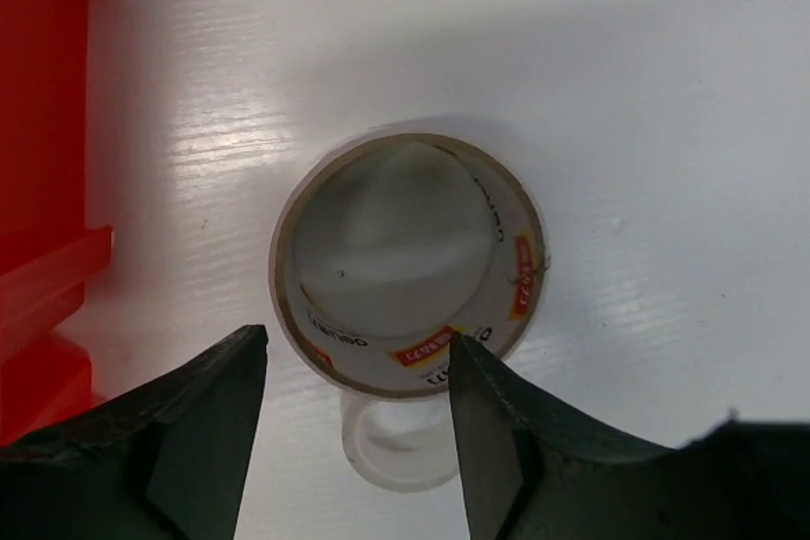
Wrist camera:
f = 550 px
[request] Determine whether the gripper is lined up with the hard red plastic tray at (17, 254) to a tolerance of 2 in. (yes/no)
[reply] No
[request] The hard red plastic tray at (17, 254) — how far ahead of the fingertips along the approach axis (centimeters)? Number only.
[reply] 0.8
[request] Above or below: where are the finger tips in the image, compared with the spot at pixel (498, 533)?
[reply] Above
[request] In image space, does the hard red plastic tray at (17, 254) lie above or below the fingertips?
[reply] Above
